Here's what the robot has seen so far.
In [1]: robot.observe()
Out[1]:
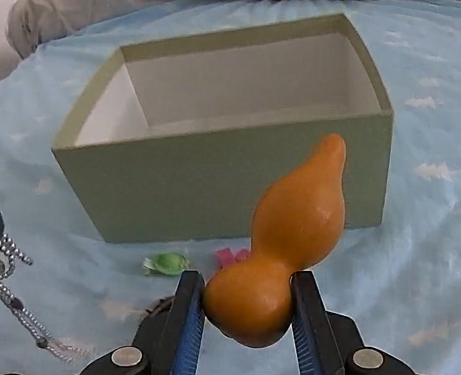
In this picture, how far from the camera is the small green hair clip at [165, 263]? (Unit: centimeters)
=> About 29.6 centimeters.
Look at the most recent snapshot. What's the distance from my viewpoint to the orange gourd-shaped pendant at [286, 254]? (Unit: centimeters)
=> About 11.6 centimeters.
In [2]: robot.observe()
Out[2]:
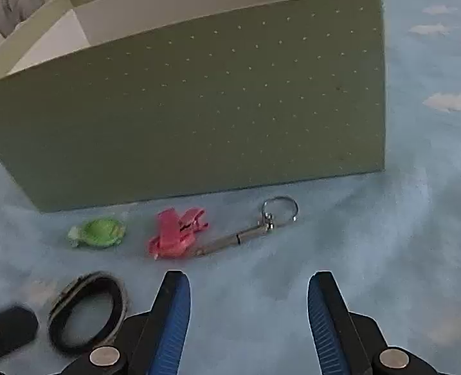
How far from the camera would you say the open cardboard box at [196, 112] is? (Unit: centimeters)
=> About 18.6 centimeters.
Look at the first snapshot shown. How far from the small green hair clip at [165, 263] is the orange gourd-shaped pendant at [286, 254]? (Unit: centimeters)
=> About 19.5 centimeters.
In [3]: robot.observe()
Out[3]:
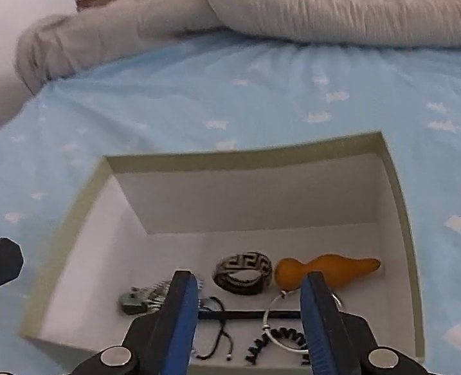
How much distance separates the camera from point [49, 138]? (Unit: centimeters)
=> About 63.0 centimeters.
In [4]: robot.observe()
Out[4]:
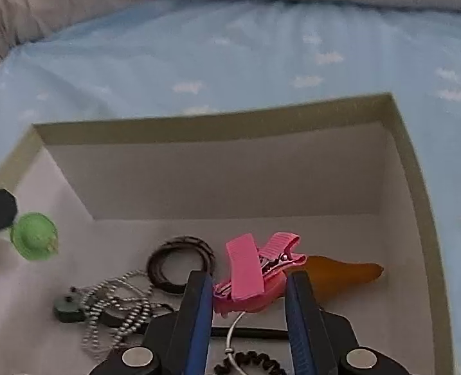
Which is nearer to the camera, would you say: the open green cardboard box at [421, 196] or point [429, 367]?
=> Point [429, 367].
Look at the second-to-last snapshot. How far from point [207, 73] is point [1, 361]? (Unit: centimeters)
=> About 53.4 centimeters.
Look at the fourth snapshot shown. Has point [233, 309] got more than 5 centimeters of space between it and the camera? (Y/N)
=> Y.
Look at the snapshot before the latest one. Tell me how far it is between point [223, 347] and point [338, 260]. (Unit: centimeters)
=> About 11.6 centimeters.
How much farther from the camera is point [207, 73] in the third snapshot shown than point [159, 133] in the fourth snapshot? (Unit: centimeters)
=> 42.4 centimeters.
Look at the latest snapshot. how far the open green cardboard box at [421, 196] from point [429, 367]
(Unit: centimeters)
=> About 7.2 centimeters.
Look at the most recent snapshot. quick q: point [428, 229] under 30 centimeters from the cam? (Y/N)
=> Y.
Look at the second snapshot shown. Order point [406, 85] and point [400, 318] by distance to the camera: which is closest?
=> Point [400, 318].
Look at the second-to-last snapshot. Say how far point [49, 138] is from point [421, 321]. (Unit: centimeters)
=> About 63.2 centimeters.
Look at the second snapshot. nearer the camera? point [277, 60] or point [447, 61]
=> Point [277, 60].
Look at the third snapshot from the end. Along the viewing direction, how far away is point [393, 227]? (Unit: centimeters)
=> About 18.3 centimeters.
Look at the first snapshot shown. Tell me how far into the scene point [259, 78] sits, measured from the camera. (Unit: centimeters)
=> About 39.9 centimeters.
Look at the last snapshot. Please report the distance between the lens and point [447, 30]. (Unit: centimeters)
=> About 43.4 centimeters.
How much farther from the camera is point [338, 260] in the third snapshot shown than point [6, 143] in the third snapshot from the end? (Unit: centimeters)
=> 9.2 centimeters.
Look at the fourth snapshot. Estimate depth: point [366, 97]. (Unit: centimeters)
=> About 19.6 centimeters.
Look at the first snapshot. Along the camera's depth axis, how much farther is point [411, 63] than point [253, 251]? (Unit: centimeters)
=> About 33.7 centimeters.
